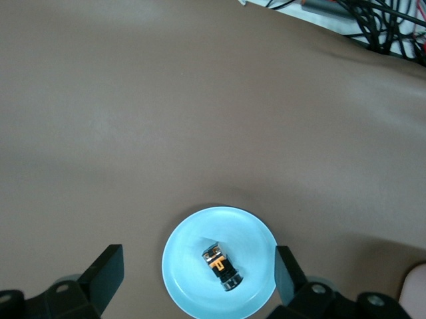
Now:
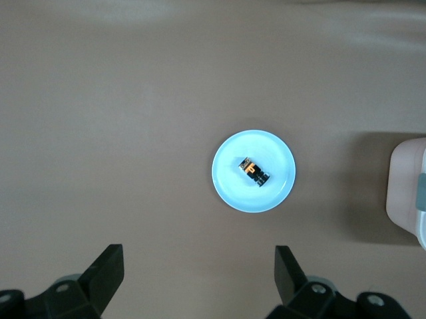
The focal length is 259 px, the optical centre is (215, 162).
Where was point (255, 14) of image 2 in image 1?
[270, 53]
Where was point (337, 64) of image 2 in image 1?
[361, 142]
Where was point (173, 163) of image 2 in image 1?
[112, 226]
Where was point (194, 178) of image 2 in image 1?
[138, 253]
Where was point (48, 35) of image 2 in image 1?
out of view
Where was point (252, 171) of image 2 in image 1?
[220, 267]
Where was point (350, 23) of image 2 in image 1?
[386, 95]
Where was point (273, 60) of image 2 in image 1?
[281, 117]
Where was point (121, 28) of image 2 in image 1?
[83, 23]
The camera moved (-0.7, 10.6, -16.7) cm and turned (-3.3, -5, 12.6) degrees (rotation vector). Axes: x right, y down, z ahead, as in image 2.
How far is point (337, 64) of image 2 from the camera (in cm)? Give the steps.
In image 1: (361, 142)
Lens distortion: small
Without the rotation = (361, 142) rotated by (3.3, 5, -12.6) degrees = (384, 89)
Shift in x = 384 − 337 = 47 px
Pixels from centre = 384 − 215 = 169 px
Depth = (focal length × move right − pixels from centre × move ahead) / shift = (259 × (-0.7) − 169 × (-16.7)) / 47 = (-181.3 − (-2822.3)) / 47 = 2641 / 47 = 56.2 cm
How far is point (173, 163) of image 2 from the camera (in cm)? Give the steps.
In image 1: (112, 226)
Lens distortion: small
Without the rotation = (112, 226) rotated by (3.3, 5, -12.6) degrees = (152, 226)
Shift in y = 226 − 163 = 63 px
Pixels from centre = 226 − 162 = 64 px
Depth = (focal length × move down − pixels from centre × move ahead) / shift = (259 × 10.6 − 64 × (-16.7)) / 63 = (2745.4 − (-1068.8)) / 63 = 3814.2 / 63 = 60.5 cm
